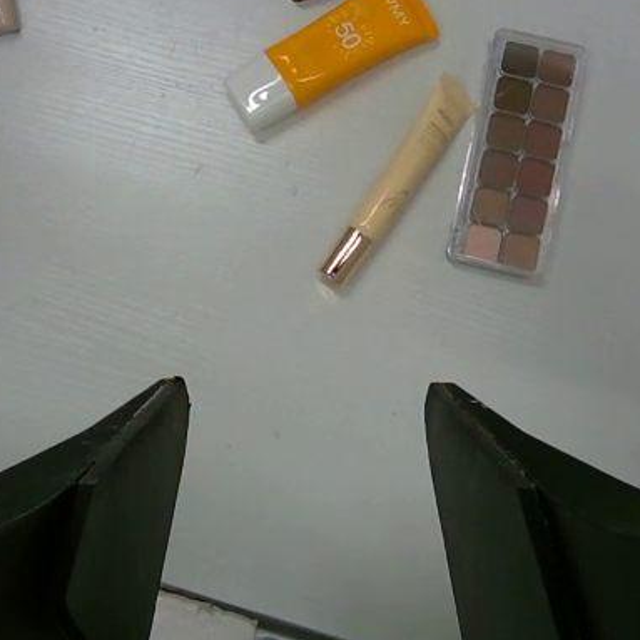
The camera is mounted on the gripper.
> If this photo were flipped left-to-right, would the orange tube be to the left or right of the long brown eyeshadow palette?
Right
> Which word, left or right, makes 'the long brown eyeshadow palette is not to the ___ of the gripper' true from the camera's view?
Left
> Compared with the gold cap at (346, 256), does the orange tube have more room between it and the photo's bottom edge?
Yes
